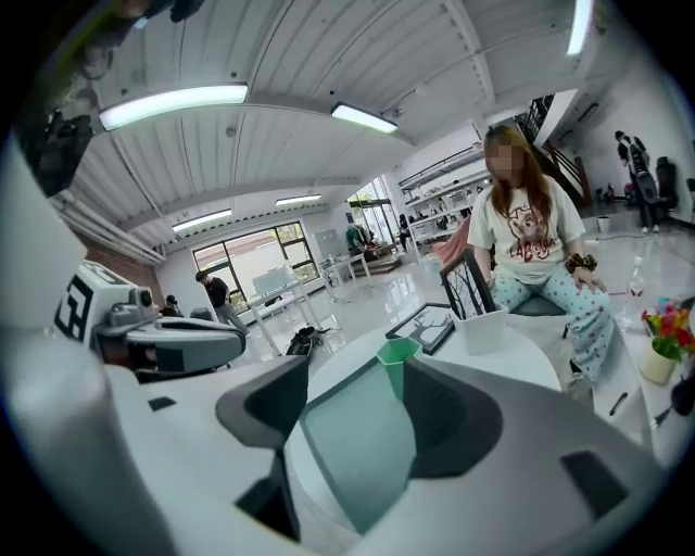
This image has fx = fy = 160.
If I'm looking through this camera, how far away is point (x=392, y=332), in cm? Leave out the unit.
44

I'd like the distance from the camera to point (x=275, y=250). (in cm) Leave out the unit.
466

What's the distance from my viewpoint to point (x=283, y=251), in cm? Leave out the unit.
474

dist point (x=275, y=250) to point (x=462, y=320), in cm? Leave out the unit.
516

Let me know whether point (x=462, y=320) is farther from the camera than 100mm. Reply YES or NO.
YES

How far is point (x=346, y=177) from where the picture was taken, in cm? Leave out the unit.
404

